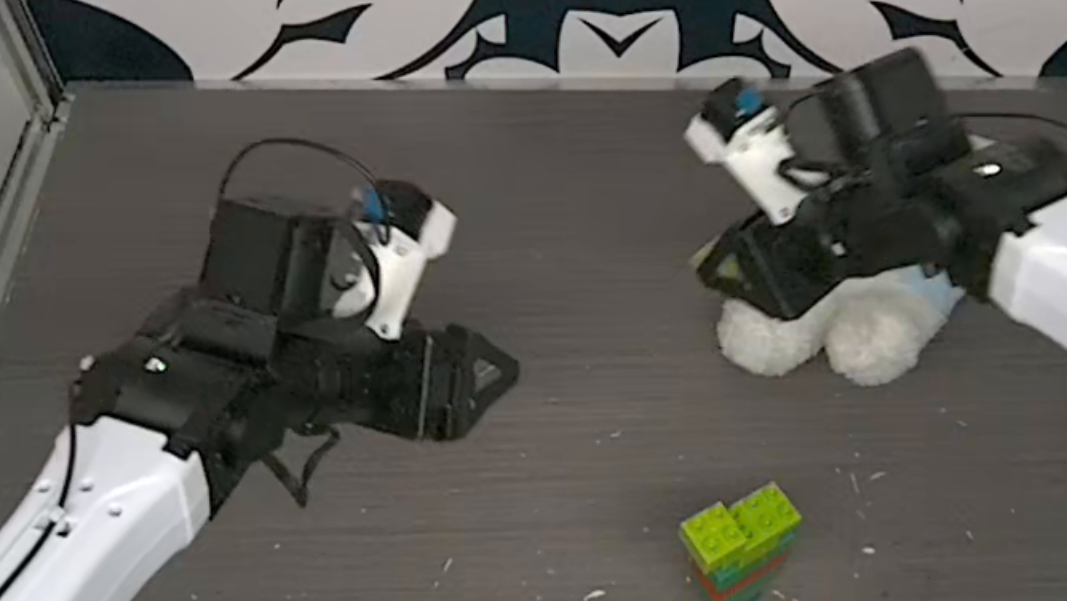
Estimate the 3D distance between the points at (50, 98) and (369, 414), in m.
0.732
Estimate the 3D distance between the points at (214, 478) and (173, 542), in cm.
3.3
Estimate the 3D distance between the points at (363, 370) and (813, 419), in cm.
45.9
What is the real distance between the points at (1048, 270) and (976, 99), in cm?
73.1
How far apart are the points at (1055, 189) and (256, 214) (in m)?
0.401
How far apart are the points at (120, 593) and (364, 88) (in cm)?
79.7
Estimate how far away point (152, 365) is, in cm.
57.2
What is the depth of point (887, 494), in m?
0.954
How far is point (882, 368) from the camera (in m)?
0.898
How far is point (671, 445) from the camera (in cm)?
99.0
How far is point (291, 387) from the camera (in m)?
0.614
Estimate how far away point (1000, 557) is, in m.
0.923
